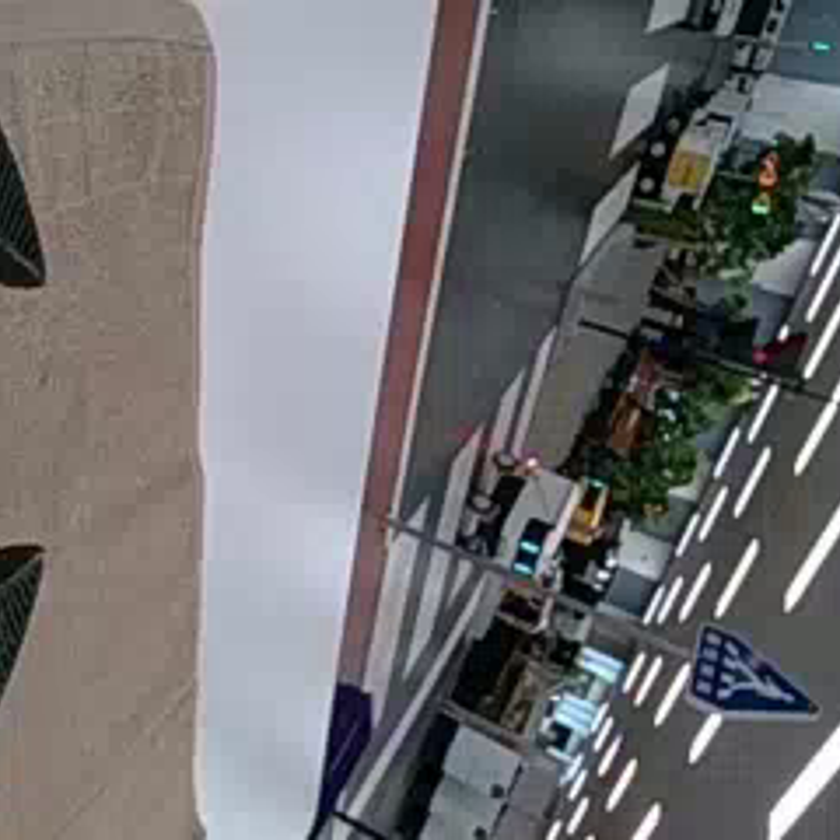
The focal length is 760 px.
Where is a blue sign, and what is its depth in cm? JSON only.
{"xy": [743, 691], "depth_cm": 311.0}
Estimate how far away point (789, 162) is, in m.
8.814
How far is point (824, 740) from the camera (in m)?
4.863
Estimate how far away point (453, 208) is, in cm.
319.6
